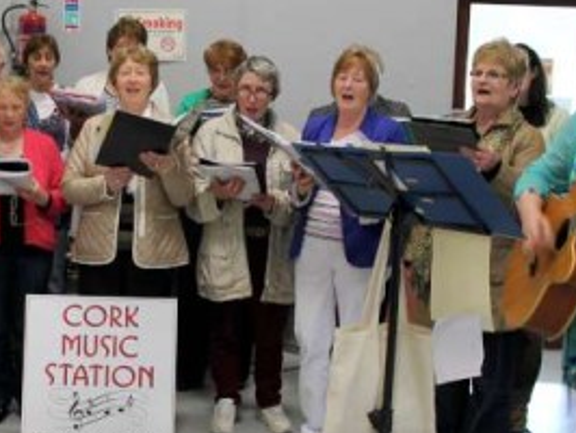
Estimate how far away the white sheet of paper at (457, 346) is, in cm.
304.1
